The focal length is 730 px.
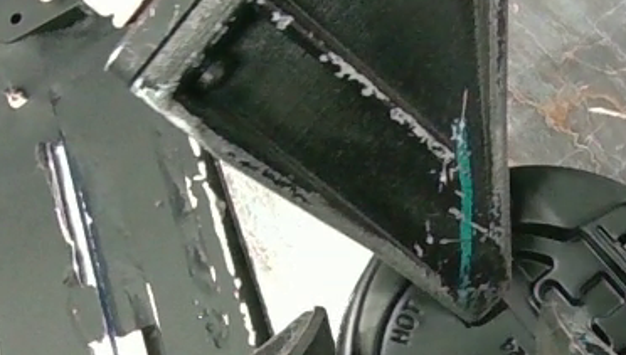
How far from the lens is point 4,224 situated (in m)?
0.36

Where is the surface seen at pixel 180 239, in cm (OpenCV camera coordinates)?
(-5.4, 2.7, 32.0)

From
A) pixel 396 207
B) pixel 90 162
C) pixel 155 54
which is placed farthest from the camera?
pixel 90 162

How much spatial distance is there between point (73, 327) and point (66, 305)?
10mm

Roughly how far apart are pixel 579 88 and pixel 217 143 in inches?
7.32

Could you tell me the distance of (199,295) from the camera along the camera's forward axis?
12.17 inches

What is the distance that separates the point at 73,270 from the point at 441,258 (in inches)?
8.93

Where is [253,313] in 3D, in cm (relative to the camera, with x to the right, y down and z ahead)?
(-2.3, 5.5, 29.8)

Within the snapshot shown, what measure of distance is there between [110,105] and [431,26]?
248 mm

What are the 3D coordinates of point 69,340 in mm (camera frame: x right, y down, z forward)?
(-101, 70, 323)

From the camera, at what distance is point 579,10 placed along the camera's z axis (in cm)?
27.8

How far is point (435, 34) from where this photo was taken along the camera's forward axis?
132 mm

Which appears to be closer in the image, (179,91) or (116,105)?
(179,91)

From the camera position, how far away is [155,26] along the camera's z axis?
11.7 cm

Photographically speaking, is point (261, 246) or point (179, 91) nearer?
point (179, 91)

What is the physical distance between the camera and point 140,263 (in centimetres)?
32.4

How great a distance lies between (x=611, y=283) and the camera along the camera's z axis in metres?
0.15

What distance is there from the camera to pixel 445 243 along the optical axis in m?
0.15

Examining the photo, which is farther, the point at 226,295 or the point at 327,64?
the point at 226,295

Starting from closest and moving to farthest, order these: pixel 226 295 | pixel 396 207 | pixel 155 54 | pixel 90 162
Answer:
1. pixel 155 54
2. pixel 396 207
3. pixel 226 295
4. pixel 90 162

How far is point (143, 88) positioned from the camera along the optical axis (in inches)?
4.74

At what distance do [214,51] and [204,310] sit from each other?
19.7 cm

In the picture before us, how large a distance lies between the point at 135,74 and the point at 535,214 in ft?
0.30
